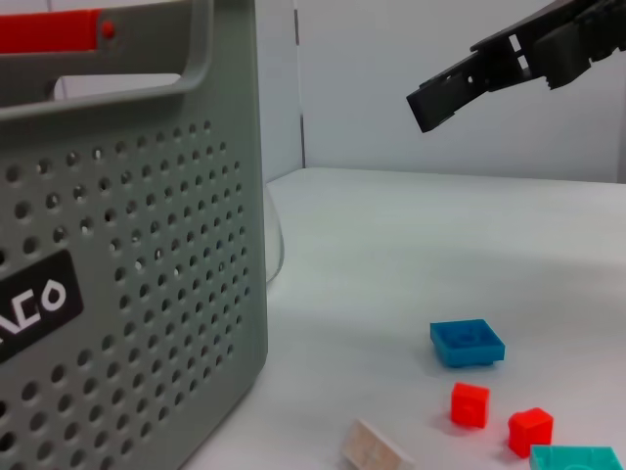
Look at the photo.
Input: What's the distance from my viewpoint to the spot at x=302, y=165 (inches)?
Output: 33.8
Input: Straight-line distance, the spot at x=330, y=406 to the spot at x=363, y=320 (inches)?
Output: 3.8
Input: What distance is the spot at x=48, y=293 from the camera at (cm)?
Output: 17.5
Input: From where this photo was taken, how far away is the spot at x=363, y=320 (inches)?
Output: 15.2
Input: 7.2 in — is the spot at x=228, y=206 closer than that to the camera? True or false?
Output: False
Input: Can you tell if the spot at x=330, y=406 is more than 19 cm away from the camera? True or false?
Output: True
